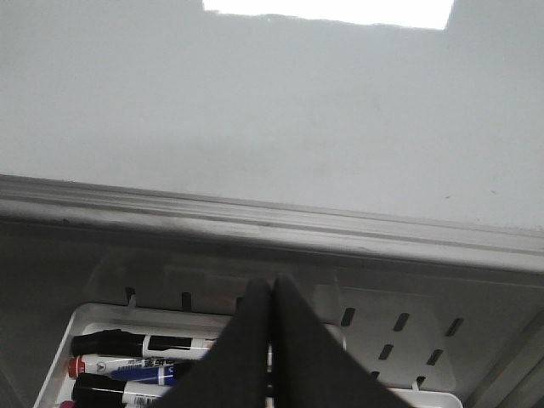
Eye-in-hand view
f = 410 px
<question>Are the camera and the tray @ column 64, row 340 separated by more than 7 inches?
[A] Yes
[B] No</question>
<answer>A</answer>
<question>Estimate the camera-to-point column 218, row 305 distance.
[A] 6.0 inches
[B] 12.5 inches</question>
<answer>B</answer>
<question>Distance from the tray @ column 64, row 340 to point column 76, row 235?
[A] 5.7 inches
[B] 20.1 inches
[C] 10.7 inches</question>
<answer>A</answer>
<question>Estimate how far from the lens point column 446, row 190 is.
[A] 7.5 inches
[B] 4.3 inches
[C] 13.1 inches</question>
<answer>A</answer>
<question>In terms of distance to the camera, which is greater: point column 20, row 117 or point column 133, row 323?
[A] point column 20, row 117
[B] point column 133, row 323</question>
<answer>B</answer>
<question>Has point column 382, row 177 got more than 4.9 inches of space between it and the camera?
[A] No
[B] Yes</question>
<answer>B</answer>
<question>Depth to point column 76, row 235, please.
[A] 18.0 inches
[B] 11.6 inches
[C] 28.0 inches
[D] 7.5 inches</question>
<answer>D</answer>
